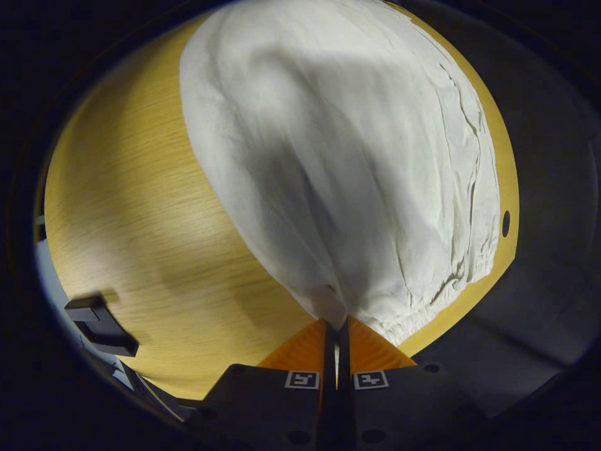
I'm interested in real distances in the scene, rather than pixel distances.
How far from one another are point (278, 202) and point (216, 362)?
152mm

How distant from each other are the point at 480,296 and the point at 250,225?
1.257 ft

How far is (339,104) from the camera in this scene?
11.7cm

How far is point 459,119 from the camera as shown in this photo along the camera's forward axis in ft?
0.504

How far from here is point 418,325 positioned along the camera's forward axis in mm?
156

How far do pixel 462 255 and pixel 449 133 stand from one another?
157 mm

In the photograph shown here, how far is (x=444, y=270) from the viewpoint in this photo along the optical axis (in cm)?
15.4

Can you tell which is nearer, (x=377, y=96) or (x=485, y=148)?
(x=377, y=96)

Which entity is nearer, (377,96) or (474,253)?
(377,96)

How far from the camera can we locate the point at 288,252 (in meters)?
0.115

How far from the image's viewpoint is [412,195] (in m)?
0.138

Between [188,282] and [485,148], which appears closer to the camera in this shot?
[188,282]

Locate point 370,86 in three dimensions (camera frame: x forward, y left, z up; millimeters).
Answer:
(121, -51, 133)

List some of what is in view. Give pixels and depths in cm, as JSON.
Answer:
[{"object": "white trousers", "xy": [344, 156], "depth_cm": 12.1}]

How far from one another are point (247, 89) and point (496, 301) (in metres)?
0.696

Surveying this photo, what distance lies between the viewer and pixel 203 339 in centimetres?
11.3

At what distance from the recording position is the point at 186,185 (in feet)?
0.341

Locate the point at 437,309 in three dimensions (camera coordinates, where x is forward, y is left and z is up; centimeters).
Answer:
(16.1, -14.4, -10.4)
